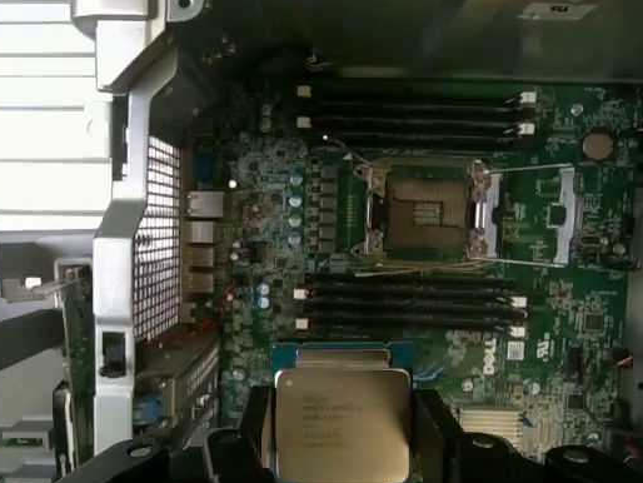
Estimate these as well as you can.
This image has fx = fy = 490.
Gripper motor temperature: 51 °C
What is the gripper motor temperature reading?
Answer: 51 °C
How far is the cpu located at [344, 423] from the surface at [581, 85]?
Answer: 320 mm.
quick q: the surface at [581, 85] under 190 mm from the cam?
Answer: No.
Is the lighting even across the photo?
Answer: No, the left edge is very bright while much of the inside of the case is dim.
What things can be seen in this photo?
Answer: A CPU, gripper fingers, a green motherboard, an empty CPU socket, memory slots and a metal case.
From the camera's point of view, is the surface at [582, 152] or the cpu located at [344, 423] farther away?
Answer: The surface at [582, 152].
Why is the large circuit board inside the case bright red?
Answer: The large circuit board is actually green, not red.
